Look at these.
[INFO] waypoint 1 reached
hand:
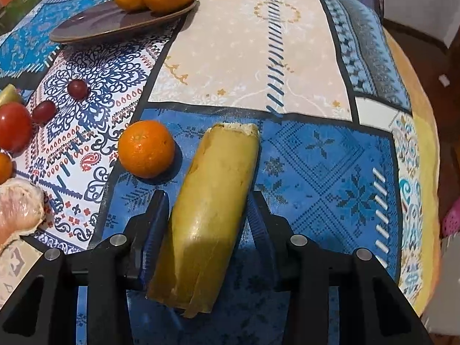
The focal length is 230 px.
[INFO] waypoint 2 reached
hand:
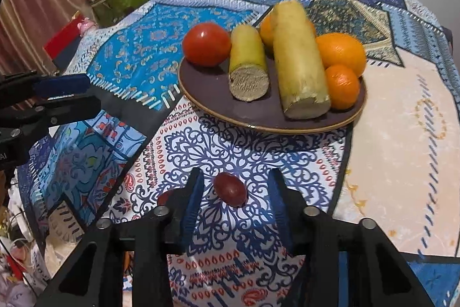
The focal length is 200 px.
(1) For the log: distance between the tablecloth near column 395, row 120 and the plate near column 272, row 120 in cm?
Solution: About 13.2 cm.
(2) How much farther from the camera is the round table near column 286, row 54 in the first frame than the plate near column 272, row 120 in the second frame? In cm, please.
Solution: 3.5 cm.
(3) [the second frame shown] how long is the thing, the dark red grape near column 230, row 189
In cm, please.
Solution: About 2.9 cm.
